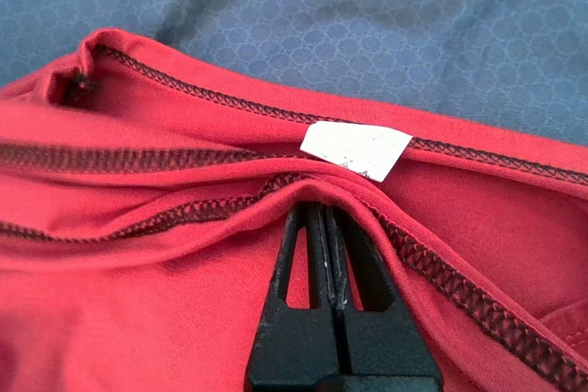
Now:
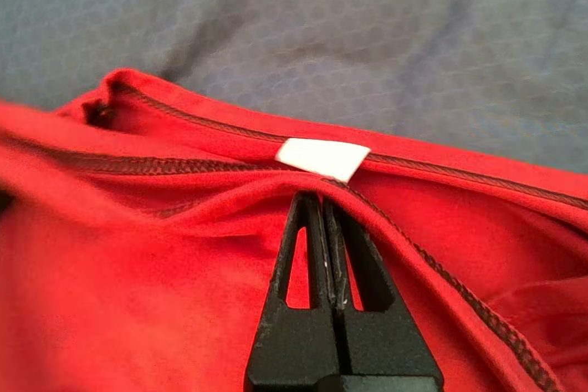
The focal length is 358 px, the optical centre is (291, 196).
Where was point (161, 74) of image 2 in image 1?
[157, 34]
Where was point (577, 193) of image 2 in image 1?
out of view
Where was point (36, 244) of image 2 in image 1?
[3, 239]
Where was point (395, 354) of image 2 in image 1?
on the gripper
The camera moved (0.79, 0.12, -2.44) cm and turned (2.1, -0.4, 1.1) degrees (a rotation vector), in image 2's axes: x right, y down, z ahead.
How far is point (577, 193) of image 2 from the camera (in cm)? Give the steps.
Same point in image 1: out of view, so can't triangulate
Depth by eye ≈ 11.1 cm
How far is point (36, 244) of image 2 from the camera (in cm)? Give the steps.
Same point in image 1: (3, 239)
Lens distortion: small
Without the rotation = (3, 239) rotated by (-2.1, 0.4, -1.1) degrees = (7, 258)
Shift in x = 7 - 36 = -29 px
Pixels from centre = 7 - 291 = -284 px
Depth = (focal length × move right - pixels from centre × move ahead) / shift = (358 × 0.79 - (-284) × (-2.44)) / (-29) = (282.82 - 692.96) / (-29) = -410.14 / (-29) = 14.1 cm
